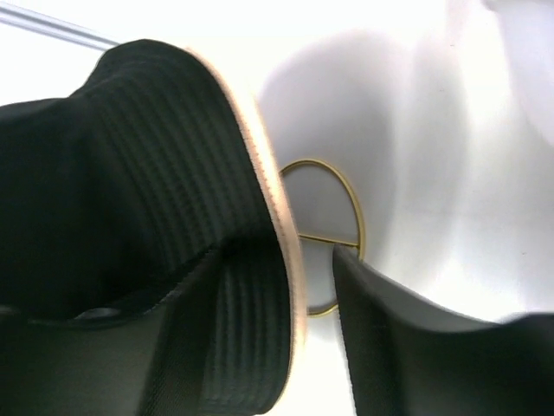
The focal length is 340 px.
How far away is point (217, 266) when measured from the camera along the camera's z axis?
0.14 meters

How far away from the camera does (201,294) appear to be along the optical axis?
11.3 cm

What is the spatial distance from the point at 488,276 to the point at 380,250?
0.08m

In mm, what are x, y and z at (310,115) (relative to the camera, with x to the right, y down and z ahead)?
(31, -87, 330)

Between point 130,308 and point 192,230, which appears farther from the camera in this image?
point 192,230

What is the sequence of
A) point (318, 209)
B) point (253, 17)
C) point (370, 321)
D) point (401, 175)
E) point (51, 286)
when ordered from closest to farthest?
1. point (370, 321)
2. point (51, 286)
3. point (401, 175)
4. point (318, 209)
5. point (253, 17)

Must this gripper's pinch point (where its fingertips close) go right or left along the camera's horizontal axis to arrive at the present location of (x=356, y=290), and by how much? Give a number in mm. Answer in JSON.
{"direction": "right", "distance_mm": 26}

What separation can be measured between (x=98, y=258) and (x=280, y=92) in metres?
0.28

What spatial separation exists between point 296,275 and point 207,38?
0.49 m

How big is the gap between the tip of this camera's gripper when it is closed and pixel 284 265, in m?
0.01

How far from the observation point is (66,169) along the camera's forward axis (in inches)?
5.38

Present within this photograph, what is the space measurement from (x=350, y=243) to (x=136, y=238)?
181mm

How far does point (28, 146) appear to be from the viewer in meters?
0.13

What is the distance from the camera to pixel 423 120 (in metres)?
0.24

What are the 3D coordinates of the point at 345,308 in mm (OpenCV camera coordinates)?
(25, 38, 124)

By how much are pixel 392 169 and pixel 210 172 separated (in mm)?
163

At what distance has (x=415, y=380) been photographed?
0.203 feet

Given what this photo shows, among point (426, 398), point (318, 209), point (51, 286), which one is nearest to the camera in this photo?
point (426, 398)

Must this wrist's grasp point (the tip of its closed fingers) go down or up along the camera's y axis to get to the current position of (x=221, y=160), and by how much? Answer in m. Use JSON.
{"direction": "up", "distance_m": 0.035}

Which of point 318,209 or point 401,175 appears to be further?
point 318,209

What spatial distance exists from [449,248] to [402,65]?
137 mm

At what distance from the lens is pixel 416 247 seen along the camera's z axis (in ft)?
0.77

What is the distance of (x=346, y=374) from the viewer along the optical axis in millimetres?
273

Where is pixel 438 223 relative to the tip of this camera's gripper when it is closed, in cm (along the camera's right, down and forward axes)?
(10.7, -0.5, 7.4)

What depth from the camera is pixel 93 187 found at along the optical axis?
5.50 inches

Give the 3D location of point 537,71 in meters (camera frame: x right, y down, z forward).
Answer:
(0.143, -0.073, 0.186)

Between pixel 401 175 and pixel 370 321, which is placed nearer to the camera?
pixel 370 321
